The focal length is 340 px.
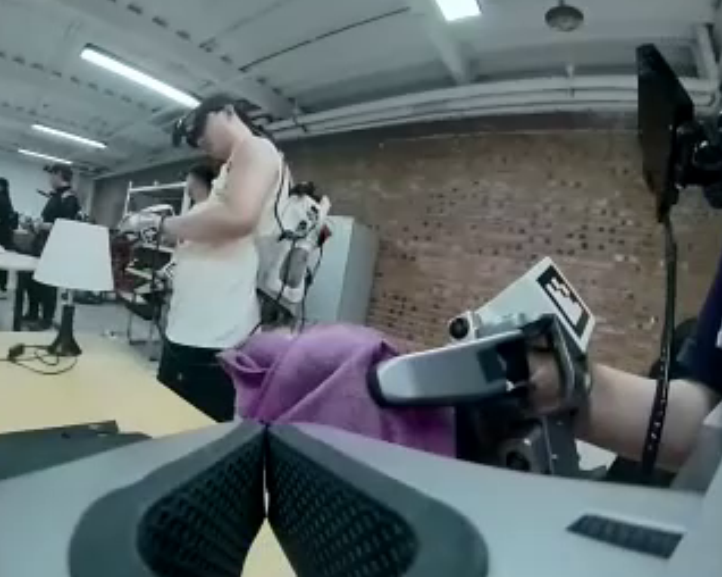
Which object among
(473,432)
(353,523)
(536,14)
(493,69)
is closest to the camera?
(353,523)

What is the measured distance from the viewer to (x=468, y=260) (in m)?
2.771

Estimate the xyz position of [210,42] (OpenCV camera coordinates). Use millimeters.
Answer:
(-1214, -2190, 2364)

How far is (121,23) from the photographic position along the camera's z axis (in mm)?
1750

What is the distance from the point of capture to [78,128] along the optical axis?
3736mm

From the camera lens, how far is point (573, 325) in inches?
9.27

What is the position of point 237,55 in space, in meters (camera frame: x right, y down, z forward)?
(-1.036, -2.165, 2.601)

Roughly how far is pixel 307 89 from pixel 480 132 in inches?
70.50

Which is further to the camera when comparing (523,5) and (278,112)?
(278,112)

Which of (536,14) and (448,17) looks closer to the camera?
(448,17)

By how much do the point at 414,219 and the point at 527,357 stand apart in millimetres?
2867

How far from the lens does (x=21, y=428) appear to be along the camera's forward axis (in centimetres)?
36.8

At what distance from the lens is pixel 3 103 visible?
9.397ft

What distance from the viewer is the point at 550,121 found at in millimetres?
2489

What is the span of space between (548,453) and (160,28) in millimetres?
3354

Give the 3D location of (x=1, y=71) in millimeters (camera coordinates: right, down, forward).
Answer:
(-3865, -2460, 2001)

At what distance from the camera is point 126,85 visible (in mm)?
2986

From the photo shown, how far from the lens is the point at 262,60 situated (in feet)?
8.795

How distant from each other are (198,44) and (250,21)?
25.43 inches

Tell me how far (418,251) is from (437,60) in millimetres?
1612

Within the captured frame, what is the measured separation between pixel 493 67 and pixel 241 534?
3299 mm

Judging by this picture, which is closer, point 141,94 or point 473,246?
point 473,246

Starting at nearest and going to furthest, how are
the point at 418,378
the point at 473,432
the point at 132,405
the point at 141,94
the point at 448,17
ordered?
the point at 418,378
the point at 473,432
the point at 132,405
the point at 448,17
the point at 141,94
